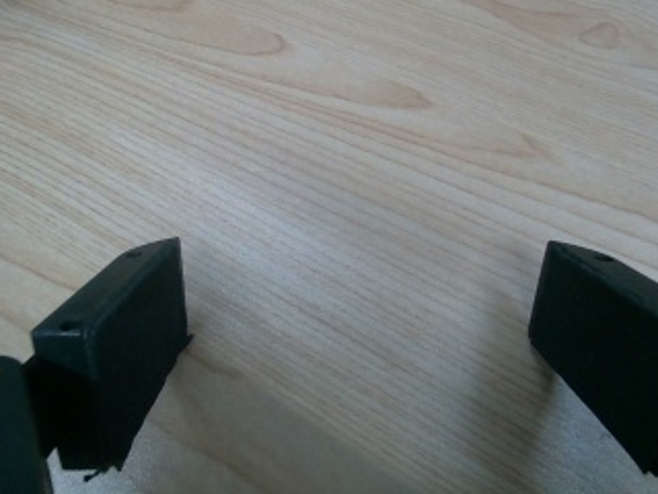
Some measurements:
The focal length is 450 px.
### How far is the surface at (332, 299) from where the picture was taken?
It's about 0.105 metres away.

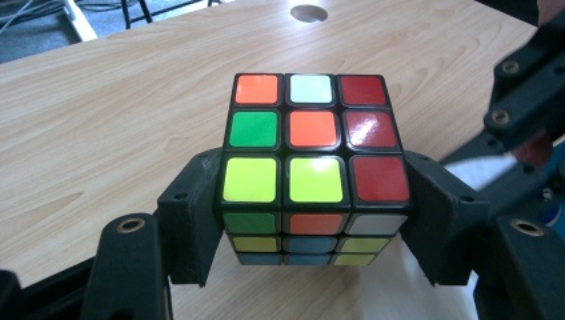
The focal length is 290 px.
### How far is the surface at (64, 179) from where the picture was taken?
It's about 0.209 metres away.

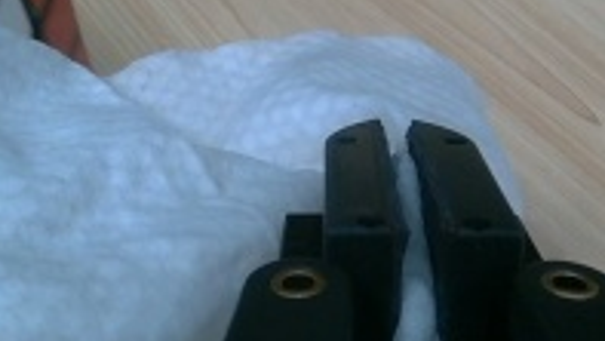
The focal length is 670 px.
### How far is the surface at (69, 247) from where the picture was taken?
It's about 0.095 metres away.

